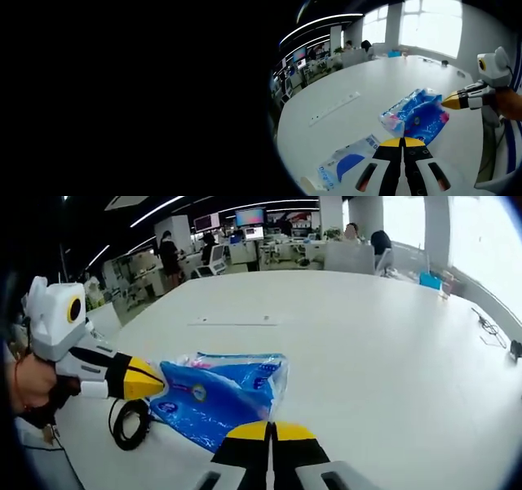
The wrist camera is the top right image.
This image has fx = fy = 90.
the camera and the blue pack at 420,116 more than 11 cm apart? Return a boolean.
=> True
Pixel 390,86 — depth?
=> 46.9 cm or so.
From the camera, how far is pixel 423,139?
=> Its depth is about 13.3 cm.
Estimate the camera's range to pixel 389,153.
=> Depth: 7.2 cm.
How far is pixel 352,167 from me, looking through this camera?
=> Estimated at 13.8 cm.
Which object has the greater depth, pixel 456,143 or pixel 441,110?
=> Looks like pixel 456,143.
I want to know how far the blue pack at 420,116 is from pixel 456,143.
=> That's roughly 19.7 cm.
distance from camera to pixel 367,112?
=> It's roughly 30.5 cm from the lens.
